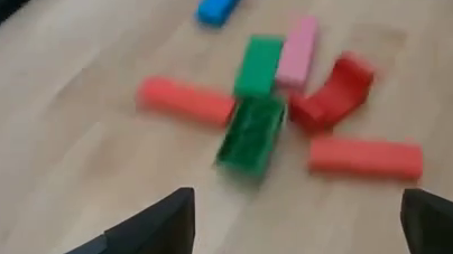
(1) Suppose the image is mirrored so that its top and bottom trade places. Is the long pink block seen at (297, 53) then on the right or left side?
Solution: right
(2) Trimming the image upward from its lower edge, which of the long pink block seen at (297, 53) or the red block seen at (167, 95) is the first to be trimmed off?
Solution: the red block
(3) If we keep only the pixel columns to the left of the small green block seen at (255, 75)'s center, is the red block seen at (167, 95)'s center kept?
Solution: yes
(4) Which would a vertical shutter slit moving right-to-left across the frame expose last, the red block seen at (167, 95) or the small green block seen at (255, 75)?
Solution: the red block
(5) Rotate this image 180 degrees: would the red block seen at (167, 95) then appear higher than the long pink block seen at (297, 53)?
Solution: yes
